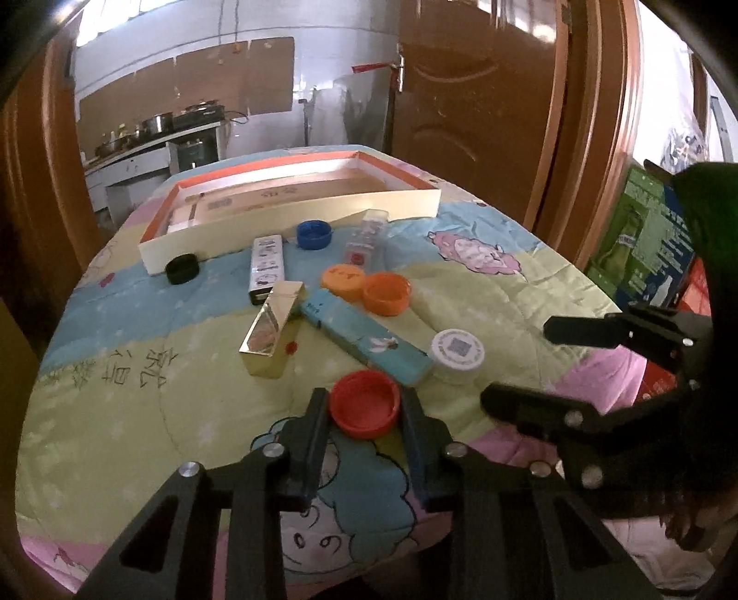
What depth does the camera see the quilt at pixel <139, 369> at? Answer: 128 mm
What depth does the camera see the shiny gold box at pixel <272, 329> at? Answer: 139 mm
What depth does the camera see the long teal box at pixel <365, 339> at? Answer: 144 mm
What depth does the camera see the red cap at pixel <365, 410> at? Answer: 117 mm
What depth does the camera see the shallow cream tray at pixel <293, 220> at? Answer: 229 mm
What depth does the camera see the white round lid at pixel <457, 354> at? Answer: 137 mm
